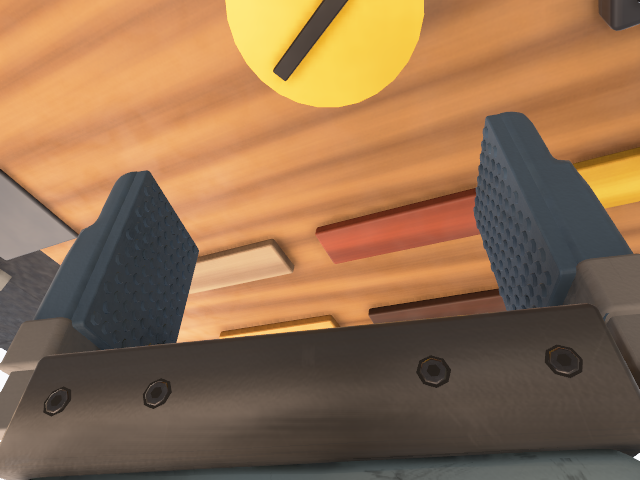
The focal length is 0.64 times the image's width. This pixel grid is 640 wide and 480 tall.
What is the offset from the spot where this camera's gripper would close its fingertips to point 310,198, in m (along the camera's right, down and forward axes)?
(-0.009, -0.025, 0.270)

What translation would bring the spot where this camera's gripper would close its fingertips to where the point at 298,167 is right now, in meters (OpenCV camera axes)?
(-0.019, -0.050, 0.245)

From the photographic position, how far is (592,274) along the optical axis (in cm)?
7.2

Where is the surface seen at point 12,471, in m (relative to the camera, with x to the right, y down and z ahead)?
(-0.046, 0.035, 0.063)

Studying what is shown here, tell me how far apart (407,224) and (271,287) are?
202 millimetres

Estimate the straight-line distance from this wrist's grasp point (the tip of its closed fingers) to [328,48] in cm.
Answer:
9.5

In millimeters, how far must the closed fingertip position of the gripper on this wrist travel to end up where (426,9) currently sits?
204

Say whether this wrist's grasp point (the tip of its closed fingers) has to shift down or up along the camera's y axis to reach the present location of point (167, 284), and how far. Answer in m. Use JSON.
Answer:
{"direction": "down", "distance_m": 0.028}

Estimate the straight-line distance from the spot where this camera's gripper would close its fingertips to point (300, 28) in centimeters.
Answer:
9.7

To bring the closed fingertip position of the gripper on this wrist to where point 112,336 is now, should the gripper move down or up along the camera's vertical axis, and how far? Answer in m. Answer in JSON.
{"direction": "down", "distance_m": 0.037}

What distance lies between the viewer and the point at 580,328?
0.200 ft

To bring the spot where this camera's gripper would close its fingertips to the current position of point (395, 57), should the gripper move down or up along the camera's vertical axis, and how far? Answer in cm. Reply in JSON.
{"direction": "up", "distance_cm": 6.8}

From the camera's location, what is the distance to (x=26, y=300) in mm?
2391

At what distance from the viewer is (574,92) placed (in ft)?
0.970

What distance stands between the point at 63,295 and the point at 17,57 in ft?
1.107

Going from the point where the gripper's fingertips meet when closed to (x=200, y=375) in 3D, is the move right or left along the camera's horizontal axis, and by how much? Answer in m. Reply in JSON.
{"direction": "left", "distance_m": 0.019}

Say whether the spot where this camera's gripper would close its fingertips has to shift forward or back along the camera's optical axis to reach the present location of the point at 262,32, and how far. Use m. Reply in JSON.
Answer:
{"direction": "forward", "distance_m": 0.059}

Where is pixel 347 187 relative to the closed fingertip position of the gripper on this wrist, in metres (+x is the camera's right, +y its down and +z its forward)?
(0.025, -0.034, 0.254)

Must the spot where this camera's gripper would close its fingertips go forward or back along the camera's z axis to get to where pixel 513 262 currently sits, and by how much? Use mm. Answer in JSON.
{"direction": "back", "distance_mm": 28}
